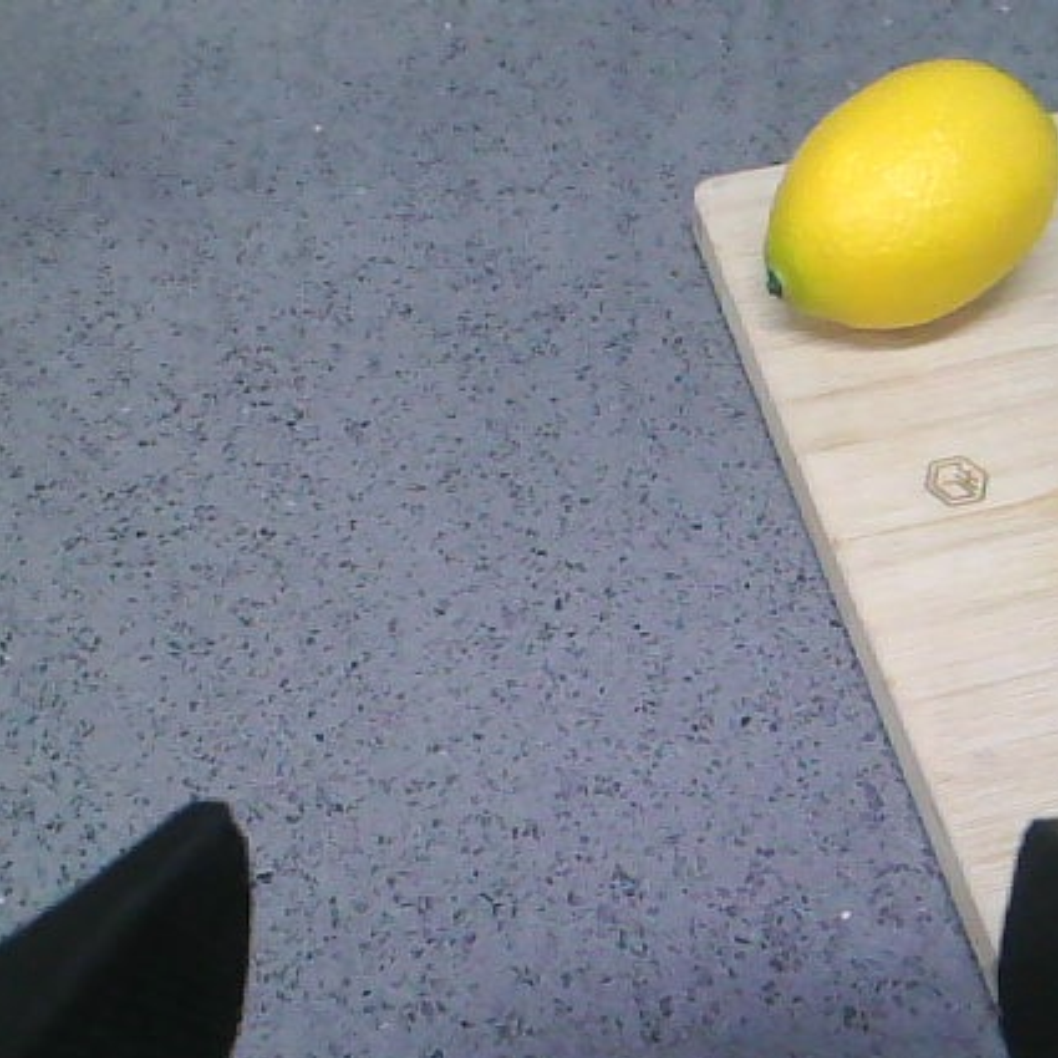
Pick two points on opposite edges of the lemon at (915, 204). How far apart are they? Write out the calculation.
Physical size ≈ 6.4 cm
Opposite edges: (827, 116), (994, 283)
Size in the image = √((994 − 827)² + (283 − 116)²) = 236 px
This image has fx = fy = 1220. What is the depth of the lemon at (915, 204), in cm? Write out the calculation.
Distance = focal length × physical size / size in the image = 1220 × 6.4 / 236 = 33.1 cm
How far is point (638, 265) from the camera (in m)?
0.41
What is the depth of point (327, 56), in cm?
47.1
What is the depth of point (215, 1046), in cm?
10.3
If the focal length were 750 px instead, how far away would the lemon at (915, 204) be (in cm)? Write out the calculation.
Distance = focal length × physical size / size in the image = 750 × 6.4 / 236 = 20.3 cm
